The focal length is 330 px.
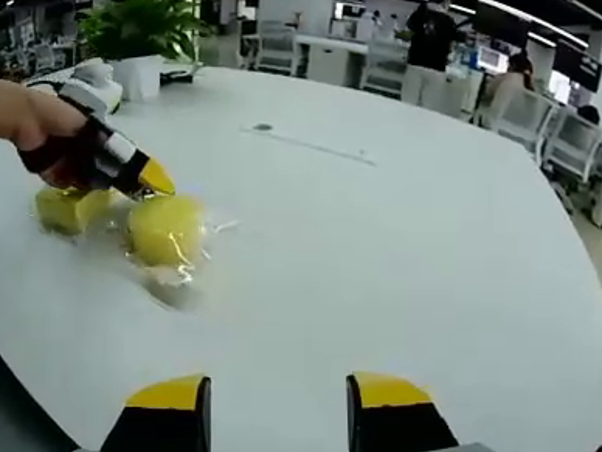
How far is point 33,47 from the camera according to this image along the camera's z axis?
352.5 centimetres

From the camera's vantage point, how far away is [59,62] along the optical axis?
3.921 m

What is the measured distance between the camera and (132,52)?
69.1cm

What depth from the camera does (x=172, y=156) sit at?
0.515 metres

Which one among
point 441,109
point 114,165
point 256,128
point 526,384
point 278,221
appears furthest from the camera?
point 441,109

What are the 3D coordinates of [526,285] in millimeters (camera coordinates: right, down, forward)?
(293, 73, 346)

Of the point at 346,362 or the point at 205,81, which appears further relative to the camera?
the point at 205,81

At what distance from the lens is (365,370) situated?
245 millimetres

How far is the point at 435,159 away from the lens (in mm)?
637

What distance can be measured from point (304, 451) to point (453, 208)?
16.28 inches

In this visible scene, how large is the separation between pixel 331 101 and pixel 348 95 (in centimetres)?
14.4

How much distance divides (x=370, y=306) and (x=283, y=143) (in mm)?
387

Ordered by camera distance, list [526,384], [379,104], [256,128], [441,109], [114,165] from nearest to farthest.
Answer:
[526,384]
[114,165]
[256,128]
[379,104]
[441,109]

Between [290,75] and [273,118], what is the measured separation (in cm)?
273.8

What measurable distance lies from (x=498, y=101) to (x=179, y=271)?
256.0 cm

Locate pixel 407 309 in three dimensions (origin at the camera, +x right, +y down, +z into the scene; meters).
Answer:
(0.105, 0.081, 0.302)

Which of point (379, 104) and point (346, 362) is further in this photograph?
point (379, 104)

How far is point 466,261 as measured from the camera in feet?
1.224

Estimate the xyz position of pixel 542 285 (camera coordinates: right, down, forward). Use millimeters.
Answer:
(328, 76, 350)

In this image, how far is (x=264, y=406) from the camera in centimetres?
21.1

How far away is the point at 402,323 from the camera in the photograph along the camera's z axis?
11.32 inches

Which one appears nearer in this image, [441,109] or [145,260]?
[145,260]

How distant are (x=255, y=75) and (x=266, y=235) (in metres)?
0.958
